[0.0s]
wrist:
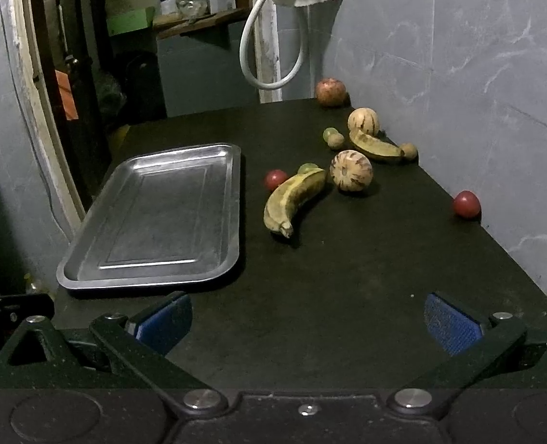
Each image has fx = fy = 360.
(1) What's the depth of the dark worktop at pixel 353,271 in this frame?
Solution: 0.334 metres.
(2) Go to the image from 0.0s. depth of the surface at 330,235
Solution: 0.382 metres.
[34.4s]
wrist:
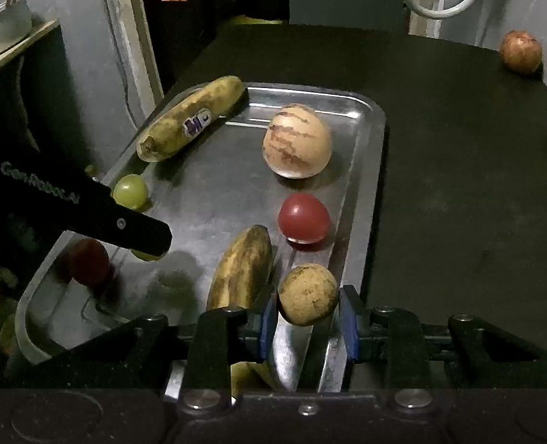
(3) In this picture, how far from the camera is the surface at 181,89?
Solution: 0.381 metres.
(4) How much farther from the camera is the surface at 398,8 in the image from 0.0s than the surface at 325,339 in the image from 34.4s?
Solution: 0.262 metres.
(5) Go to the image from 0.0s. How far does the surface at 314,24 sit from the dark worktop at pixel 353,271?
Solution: 0.764 metres.
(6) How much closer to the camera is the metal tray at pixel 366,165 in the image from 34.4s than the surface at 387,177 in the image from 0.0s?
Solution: 0.219 metres.
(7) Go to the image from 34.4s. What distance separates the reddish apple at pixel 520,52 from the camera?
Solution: 0.351 metres.
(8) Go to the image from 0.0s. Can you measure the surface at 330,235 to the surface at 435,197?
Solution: 0.155 metres.
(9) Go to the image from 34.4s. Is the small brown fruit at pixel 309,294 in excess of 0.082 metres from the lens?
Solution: Yes.
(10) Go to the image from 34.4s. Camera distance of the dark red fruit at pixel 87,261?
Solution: 0.204 metres.
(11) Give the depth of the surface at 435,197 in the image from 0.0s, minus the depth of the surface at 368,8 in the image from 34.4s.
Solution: -0.549 metres.
